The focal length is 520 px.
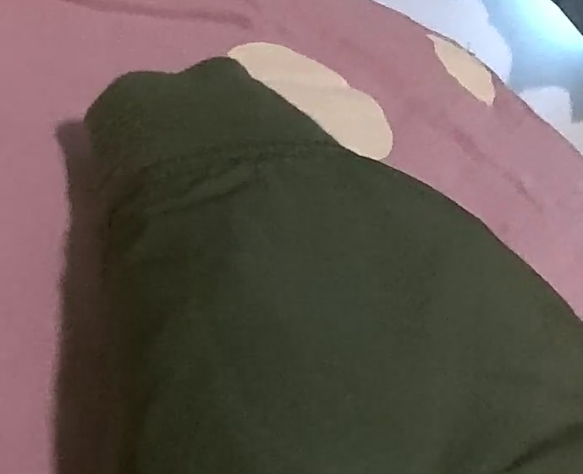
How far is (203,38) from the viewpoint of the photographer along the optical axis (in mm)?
253

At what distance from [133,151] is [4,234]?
0.044 metres

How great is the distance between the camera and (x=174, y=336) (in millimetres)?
105

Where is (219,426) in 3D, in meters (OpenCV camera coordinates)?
(-0.014, 0.035, 0.092)

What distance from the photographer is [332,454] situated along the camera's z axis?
0.321 ft

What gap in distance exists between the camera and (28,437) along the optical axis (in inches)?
3.99

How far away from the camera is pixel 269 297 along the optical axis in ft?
0.377

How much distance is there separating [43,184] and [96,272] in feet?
0.122

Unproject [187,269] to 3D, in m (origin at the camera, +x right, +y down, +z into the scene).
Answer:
(-0.023, 0.007, 0.116)

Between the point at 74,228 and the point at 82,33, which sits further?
the point at 82,33

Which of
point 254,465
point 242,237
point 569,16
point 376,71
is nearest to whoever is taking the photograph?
point 254,465

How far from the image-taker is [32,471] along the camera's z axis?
9.7 centimetres

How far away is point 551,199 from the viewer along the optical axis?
430mm

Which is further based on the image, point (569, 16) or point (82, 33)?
point (569, 16)

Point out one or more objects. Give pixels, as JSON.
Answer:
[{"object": "olive-green garment", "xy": [312, 312]}]

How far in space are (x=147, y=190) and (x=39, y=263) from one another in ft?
0.121

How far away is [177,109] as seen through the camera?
158mm
